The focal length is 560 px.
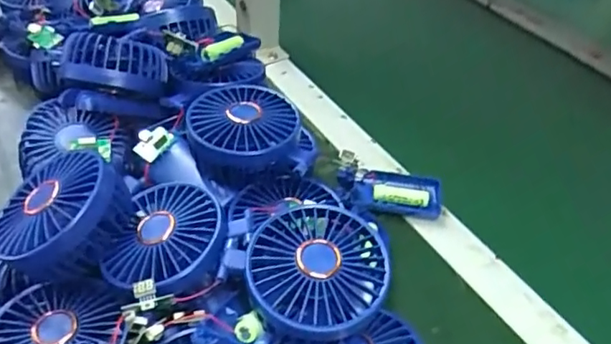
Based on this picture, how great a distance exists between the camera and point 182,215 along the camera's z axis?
0.383 meters

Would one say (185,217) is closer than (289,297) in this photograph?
No

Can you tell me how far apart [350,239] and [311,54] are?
0.606 metres

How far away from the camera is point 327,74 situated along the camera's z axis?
952mm

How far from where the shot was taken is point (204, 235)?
36.6 cm

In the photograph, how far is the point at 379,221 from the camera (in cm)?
48.1

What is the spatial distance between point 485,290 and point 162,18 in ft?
1.182

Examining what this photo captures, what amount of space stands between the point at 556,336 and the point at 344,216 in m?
0.192

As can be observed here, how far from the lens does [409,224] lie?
0.492 m

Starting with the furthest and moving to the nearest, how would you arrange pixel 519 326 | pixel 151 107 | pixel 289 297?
pixel 151 107 → pixel 519 326 → pixel 289 297

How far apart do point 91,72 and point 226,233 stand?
0.177 m

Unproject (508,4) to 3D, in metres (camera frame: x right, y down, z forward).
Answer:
(0.304, -0.251, 0.833)

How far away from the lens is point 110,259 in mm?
361

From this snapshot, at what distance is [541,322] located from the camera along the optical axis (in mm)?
420

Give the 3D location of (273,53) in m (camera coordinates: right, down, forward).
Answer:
(-0.038, -0.142, 0.668)

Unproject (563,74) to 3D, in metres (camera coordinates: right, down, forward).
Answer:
(0.445, -0.169, 0.961)

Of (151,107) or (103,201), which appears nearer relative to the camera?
(103,201)

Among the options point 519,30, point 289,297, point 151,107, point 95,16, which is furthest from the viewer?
point 519,30

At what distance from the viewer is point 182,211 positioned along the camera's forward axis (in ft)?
1.266

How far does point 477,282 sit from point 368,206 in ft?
0.364

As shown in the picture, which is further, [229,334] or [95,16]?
[95,16]

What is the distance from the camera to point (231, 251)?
0.358 metres

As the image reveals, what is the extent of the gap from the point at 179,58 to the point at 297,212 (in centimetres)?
19.4
